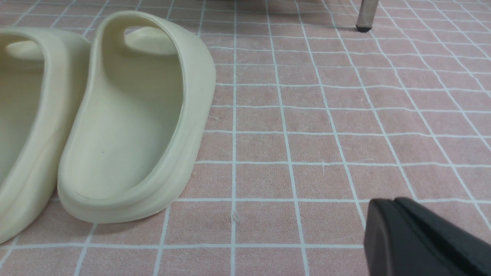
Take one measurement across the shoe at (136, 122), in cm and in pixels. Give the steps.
True span ≈ 9.7 cm
Endpoints: (80, 107), (200, 140)
Span in the image = √((200 - 80)² + (140 - 107)²) = 124 px
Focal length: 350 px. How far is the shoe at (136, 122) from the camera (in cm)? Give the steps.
Distance from the camera = focal length × true span / span in the image = 350 × 9.7 / 124 = 27.4 cm
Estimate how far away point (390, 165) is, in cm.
31.1
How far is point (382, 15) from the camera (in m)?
0.55
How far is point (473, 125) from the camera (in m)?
0.36
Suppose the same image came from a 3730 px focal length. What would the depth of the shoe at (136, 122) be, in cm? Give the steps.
Distance from the camera = focal length × true span / span in the image = 3730 × 9.7 / 124 = 291.8 cm
